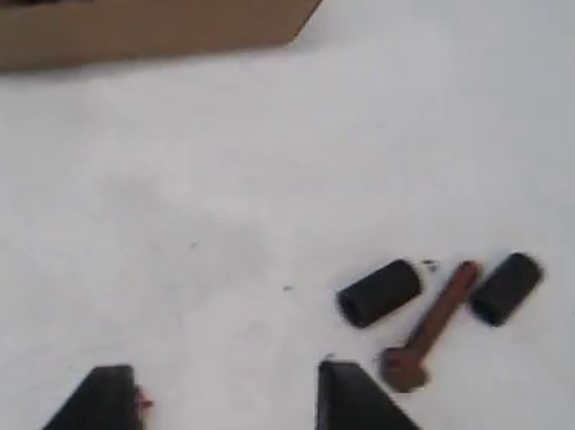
the sleeves at column 378, row 293 camera distance ... 32.3 cm
closest to lens, the surface at column 276, row 59 or the surface at column 54, row 208 ... the surface at column 54, row 208
real distance the surface at column 133, row 353 to the sleeves at column 378, row 293 ... 10.5 cm
line length the surface at column 54, row 208 to the surface at column 168, row 59 ... 9.0 cm
depth reading for the surface at column 168, row 59 ... 34.1 cm
the surface at column 63, row 62 camera distance ... 31.4 cm
